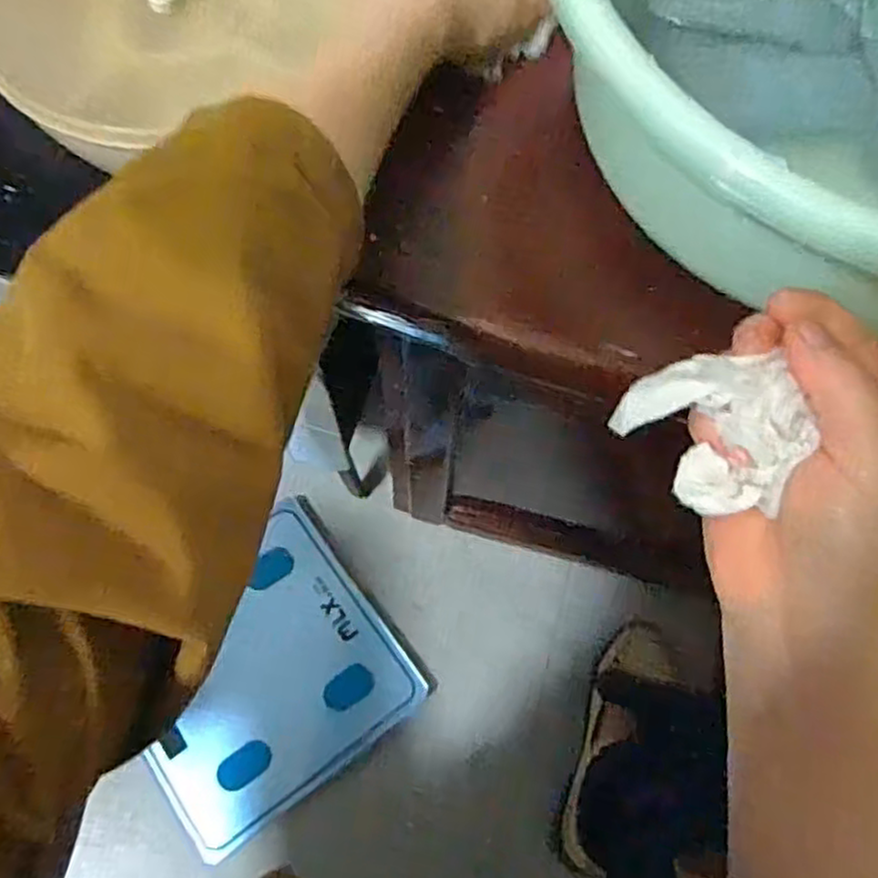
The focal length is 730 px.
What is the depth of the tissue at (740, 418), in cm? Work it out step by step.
Edge pixels: (608, 428), (818, 428)
Physical size ≈ 7.8 cm
Size in the image = 818 − 608 = 210 px
Distance from the camera = focal length × physical size / size in the image = 730 × 7.8 / 210 = 27.1 cm
